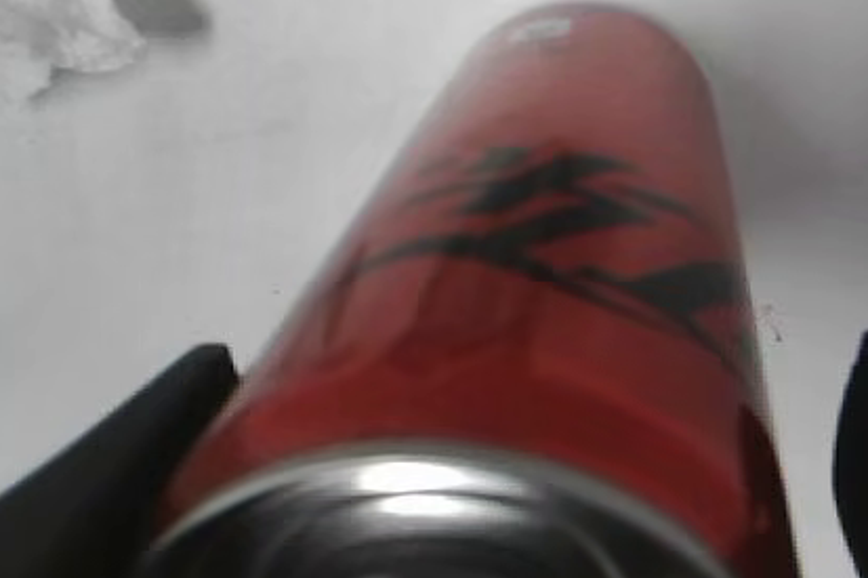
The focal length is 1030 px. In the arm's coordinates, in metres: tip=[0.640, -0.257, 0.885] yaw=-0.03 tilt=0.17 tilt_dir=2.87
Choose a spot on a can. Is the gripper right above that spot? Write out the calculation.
Can: pixel (480, 515)
Spot straight below the gripper: (547, 426)
Gap right in the image ≈ -0.001 m
Gap up in the image ≈ 0.017 m, ignoring height (the point only appears below the landing spot because of the viewpoint)
Image right, in the arm's axes = (cos(yaw), sin(yaw)) = (cos(-0.03), sin(-0.03)) = (1.000, -0.030)
Image up, in the arm's axes = (-sin(yaw), cos(yaw)) = (0.030, 1.000)
Move = gap right × image right + gap up × image up = -0.001 × (1.000, -0.030) + 0.017 × (0.030, 1.000) = (0.000, 0.017) m
New position = tip + move = (0.640, -0.257) + (0.000, 0.017) = (0.640, -0.240) m
Distance to move = √(0.000² + 0.017²) = 0.017 m
Lined up (within 0.02 m)? 0.017 < 0.02, so yes
